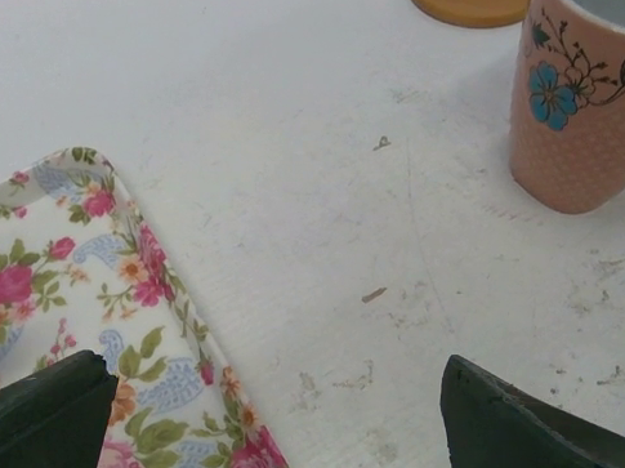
the floral tray near [32, 268] fingertip range: 18.0 centimetres
